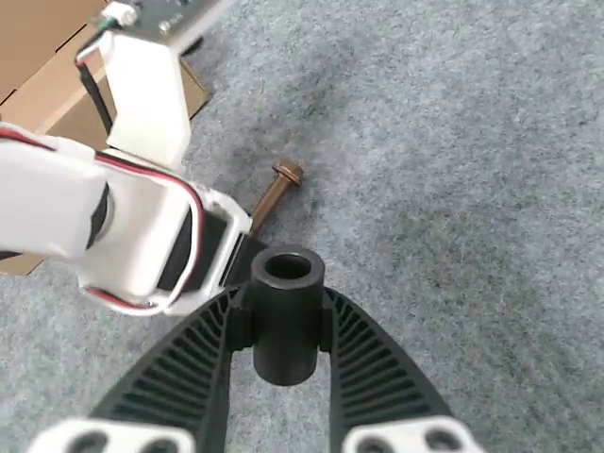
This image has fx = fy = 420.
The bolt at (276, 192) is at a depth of 257 millimetres.
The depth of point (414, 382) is 89 millimetres.
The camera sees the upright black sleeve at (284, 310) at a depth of 114 millimetres.
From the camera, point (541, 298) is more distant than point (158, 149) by 50 millimetres.
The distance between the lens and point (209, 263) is 169 millimetres.
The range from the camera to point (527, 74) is 240 millimetres.
